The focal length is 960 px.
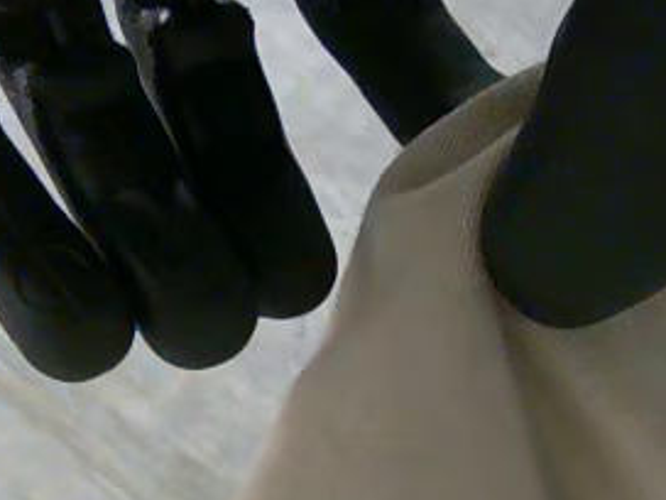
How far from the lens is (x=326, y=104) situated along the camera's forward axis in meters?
0.856

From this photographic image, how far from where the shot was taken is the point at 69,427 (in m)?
0.727

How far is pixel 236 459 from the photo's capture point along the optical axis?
0.732m

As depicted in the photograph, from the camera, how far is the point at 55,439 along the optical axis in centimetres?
72.2
